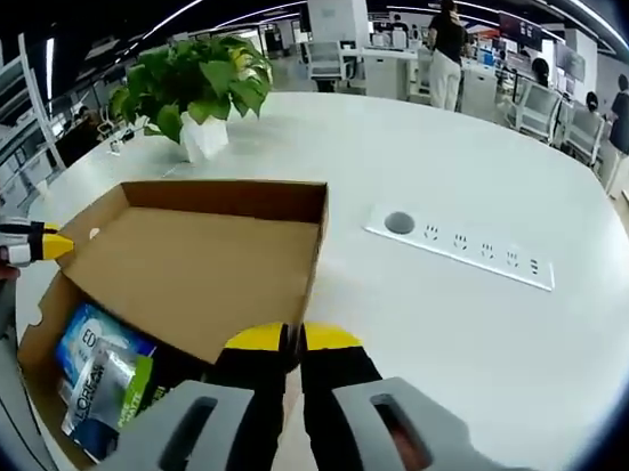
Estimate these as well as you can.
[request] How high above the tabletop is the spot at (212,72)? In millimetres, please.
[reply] 193 millimeters
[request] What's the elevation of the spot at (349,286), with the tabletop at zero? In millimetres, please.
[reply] 0 millimeters
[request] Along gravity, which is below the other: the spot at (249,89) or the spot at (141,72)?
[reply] The spot at (249,89)
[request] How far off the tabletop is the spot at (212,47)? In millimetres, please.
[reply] 244 millimeters
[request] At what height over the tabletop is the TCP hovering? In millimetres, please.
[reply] 94 millimeters
